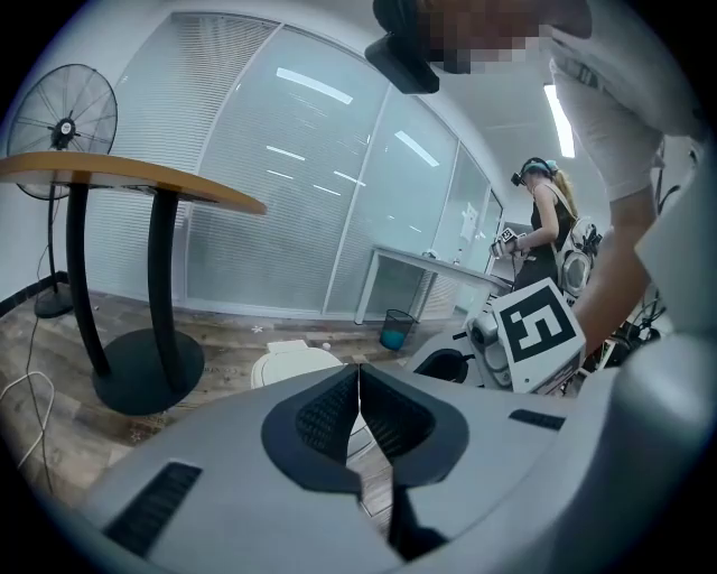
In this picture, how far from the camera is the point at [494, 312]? 0.14 m.
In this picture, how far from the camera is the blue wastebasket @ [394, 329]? 1.26 m.
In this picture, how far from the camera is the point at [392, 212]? 1.40 m.
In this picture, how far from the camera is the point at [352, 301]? 1.52 m.
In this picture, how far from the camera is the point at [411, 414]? 0.07 m.
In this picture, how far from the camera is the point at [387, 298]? 1.72 m.
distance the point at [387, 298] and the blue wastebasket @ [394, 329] 0.50 m.
